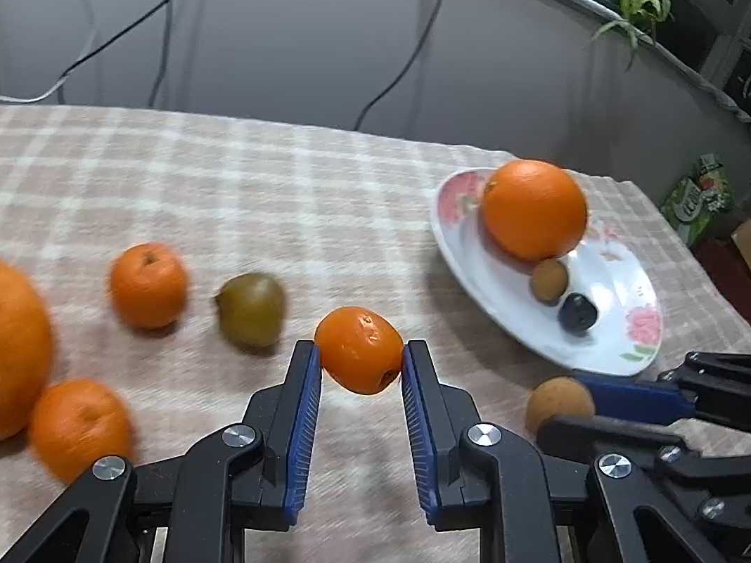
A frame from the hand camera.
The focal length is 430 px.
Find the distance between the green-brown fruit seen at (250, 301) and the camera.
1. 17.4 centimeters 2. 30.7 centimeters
1. 17.4 centimeters
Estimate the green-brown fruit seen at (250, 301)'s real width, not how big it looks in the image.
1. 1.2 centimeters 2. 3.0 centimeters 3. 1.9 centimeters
2. 3.0 centimeters
